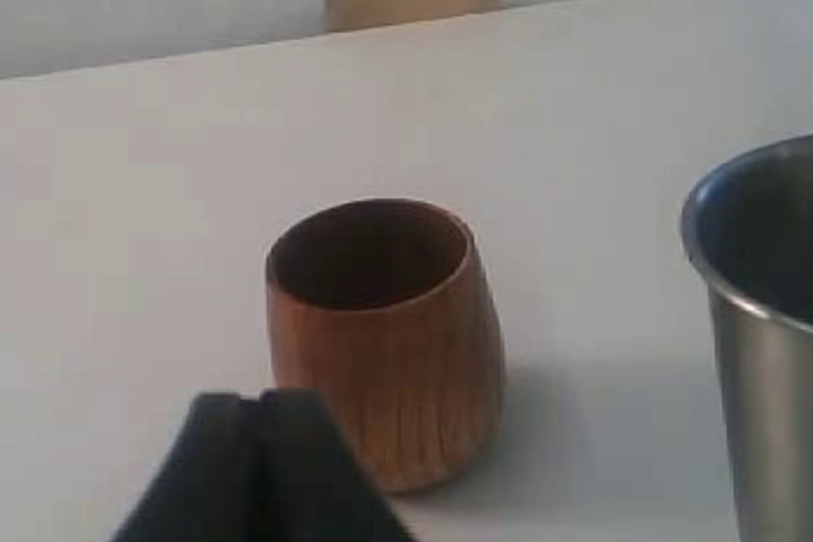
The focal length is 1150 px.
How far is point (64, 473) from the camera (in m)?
0.398
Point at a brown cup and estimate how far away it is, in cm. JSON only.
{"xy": [384, 323], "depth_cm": 32.0}
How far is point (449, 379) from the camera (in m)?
0.333
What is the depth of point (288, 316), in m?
0.335
